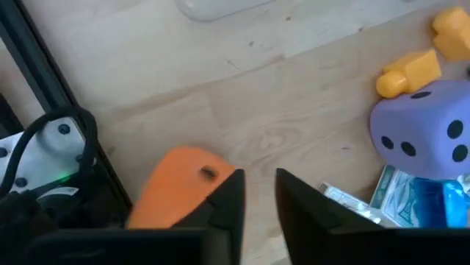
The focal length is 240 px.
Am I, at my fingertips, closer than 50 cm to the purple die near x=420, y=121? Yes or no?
yes
